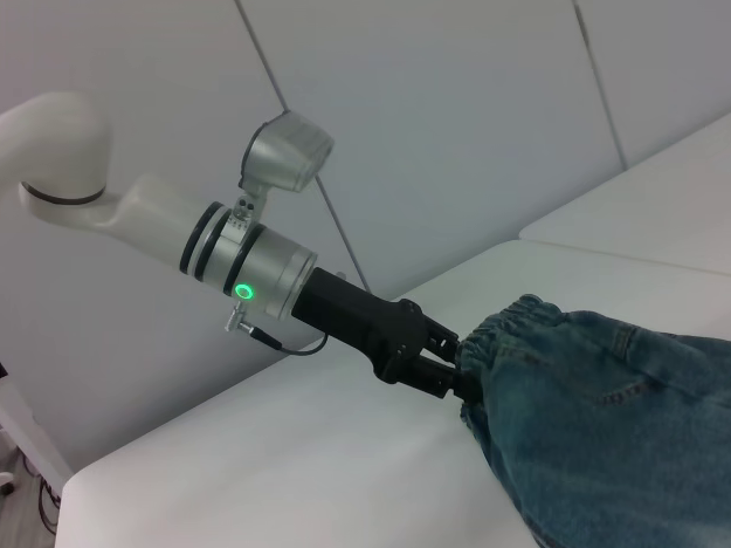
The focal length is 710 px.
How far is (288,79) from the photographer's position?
79.7 centimetres

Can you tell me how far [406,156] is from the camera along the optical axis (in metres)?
0.859

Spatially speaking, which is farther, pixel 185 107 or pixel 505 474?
pixel 185 107

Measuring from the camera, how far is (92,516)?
677mm

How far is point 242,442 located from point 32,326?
27.7cm

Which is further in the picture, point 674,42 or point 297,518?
point 674,42

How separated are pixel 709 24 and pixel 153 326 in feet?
2.639

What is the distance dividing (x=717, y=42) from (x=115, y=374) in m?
0.874

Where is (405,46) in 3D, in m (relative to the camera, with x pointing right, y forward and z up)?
(0.046, 0.829, 0.265)

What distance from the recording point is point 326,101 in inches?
32.08

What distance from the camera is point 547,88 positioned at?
0.898 metres

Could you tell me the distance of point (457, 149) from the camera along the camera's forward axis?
0.878m

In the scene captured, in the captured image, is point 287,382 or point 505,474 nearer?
point 505,474

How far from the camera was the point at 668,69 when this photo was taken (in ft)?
3.093

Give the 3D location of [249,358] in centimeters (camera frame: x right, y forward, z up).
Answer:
(-14.0, 86.1, -10.3)

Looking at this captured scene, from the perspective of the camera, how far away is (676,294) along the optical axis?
1.956ft

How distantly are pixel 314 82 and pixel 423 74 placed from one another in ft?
0.442

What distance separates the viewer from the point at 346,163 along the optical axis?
32.99 inches

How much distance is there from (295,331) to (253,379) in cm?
8.4

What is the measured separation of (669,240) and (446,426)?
31.8 cm

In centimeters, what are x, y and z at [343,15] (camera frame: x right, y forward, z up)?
(-2.5, 80.0, 28.9)
